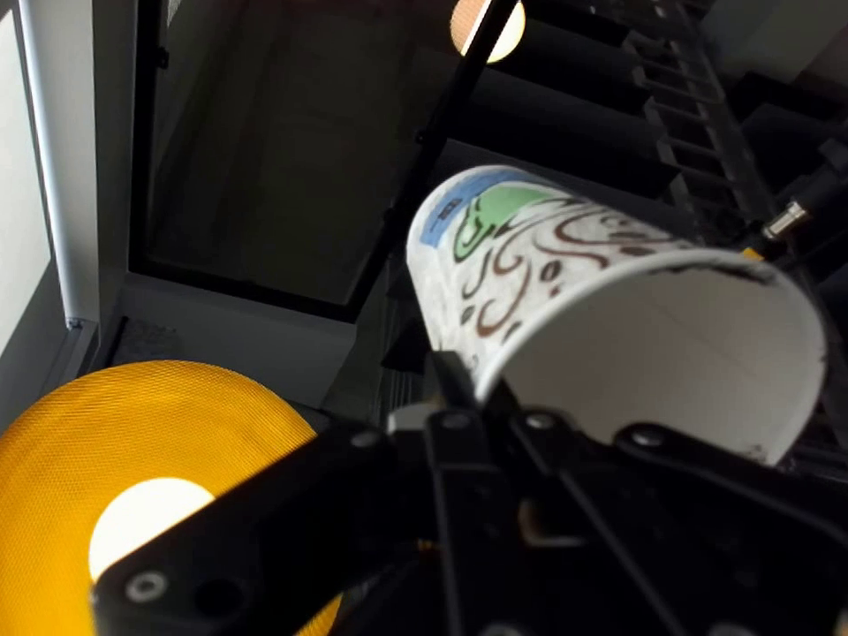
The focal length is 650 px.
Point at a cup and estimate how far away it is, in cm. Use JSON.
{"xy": [599, 317], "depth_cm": 21.0}
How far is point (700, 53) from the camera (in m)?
3.392
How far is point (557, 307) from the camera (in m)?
0.138
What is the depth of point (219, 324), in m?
1.798
